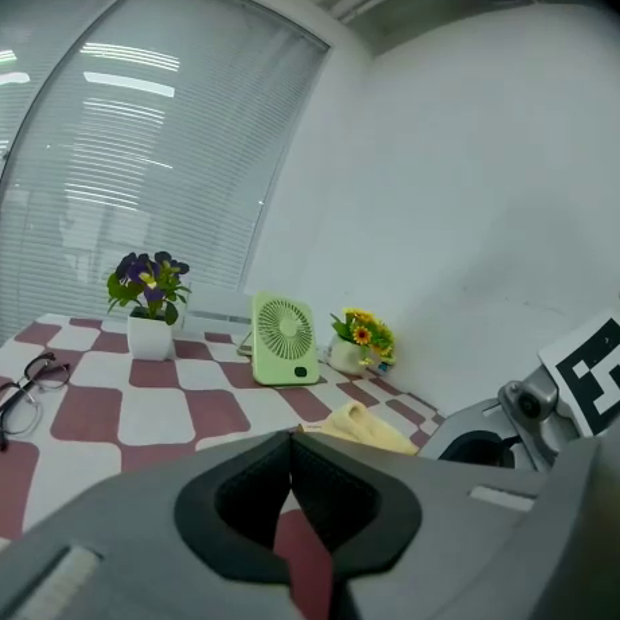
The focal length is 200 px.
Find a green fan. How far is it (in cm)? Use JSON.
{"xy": [285, 340], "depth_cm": 34.9}
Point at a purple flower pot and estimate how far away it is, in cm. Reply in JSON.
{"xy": [148, 310], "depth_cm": 25.2}
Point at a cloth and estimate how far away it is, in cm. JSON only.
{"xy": [365, 428], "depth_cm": 14.6}
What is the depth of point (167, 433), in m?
0.164
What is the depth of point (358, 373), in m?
0.482
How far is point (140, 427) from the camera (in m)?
0.158
